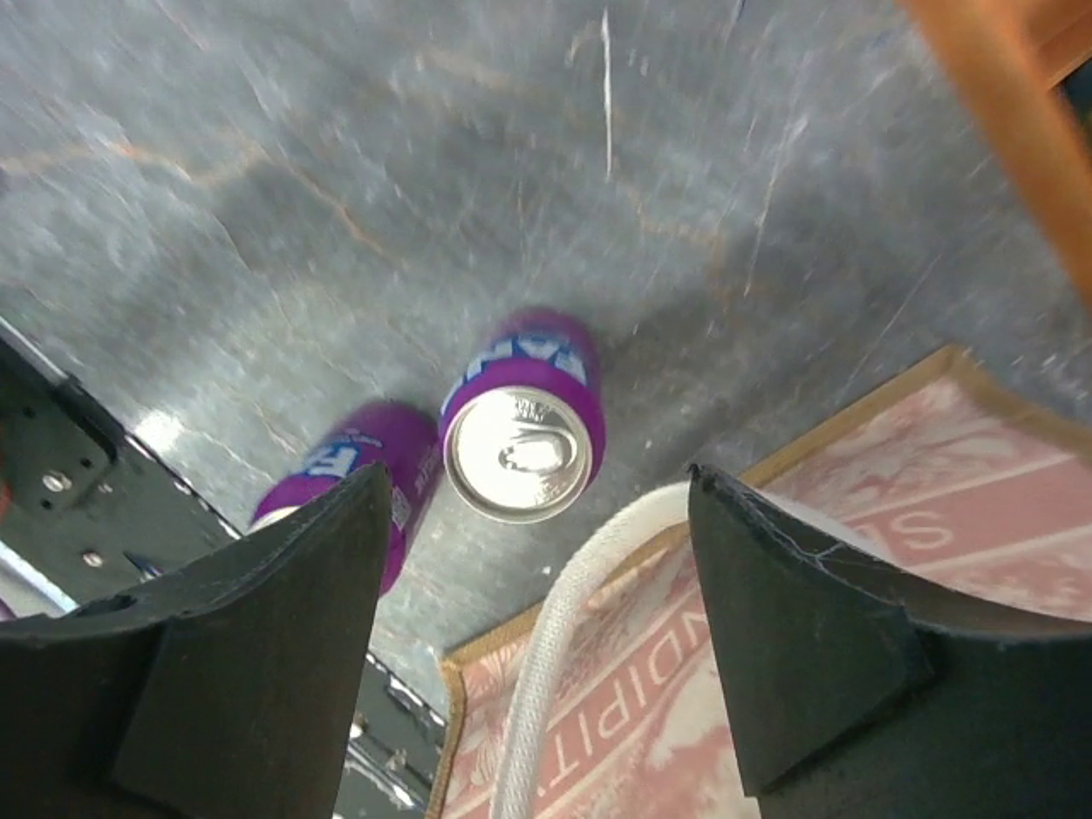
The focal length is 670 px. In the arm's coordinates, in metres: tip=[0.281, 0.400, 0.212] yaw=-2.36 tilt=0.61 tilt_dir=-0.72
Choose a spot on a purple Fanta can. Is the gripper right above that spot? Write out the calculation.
Purple Fanta can: at (388, 434)
Going straight down, the gripper lands at: (552, 390)
Error right in the image: about -0.080 m
Error up in the image: about -0.040 m
Image right, in the arm's axes = (cos(yaw), sin(yaw)) = (cos(-2.36), sin(-2.36)) = (-0.710, -0.704)
Image up, in the arm's axes = (-sin(yaw), cos(yaw)) = (0.704, -0.710)
Move = error right * image right + error up * image up = -0.080 * (-0.710, -0.704) + (-0.040) * (0.704, -0.710) = (0.029, 0.085) m
Target = tip + move = (0.281, 0.400) + (0.029, 0.085) = (0.310, 0.485) m
Length of the move = sqrt(0.029^2 + 0.085^2) = 0.090 m
Lined up (within 0.02 m)? 0.090 >= 0.02, so no
